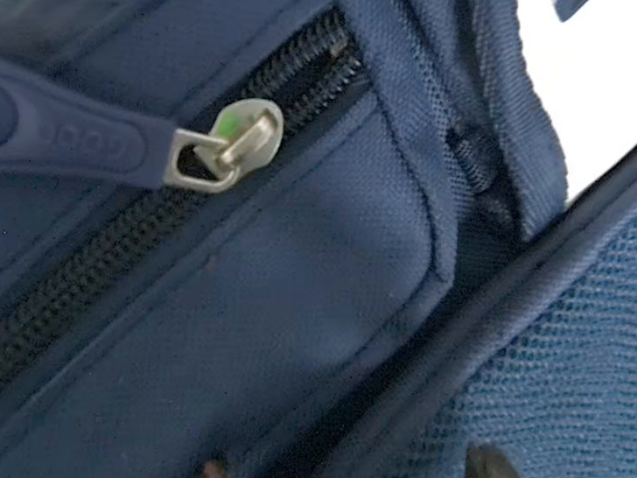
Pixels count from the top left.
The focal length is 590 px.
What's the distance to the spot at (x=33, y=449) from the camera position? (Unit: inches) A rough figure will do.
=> Close to 4 in.
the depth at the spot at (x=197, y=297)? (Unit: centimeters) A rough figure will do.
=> Its depth is about 10 cm.
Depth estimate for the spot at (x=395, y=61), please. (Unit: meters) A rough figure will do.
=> Maybe 0.10 m.
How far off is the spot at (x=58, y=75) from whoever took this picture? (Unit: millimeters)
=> Close to 88 mm.
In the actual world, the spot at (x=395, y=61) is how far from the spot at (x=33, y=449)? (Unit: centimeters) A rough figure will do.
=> I get 8 cm.
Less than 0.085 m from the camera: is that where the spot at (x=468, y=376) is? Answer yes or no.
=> no
